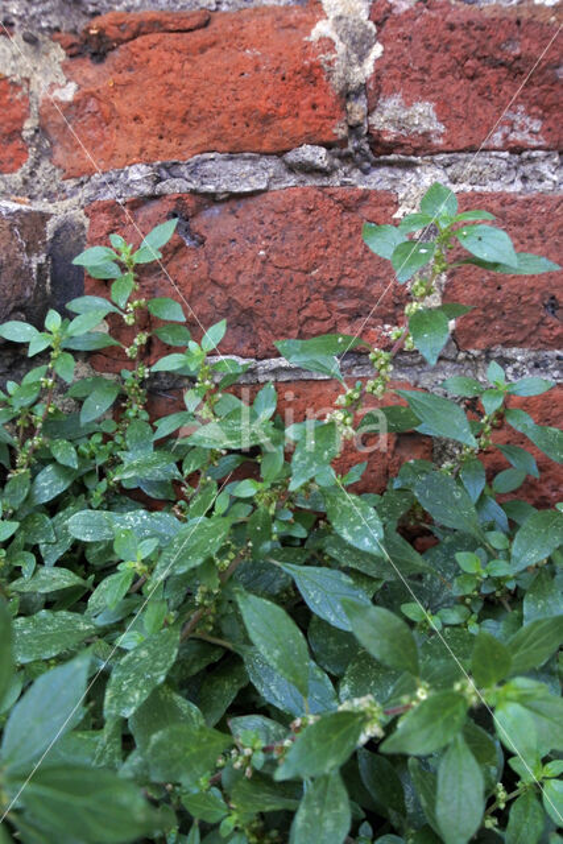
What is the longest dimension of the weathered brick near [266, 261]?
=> roughly 8.2 inches
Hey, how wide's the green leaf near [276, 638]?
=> roughly 0.8 inches
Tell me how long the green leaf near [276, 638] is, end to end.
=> roughly 2.2 inches
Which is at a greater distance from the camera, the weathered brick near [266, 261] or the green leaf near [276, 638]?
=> the weathered brick
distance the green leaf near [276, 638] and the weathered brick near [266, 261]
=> roughly 11.3 inches
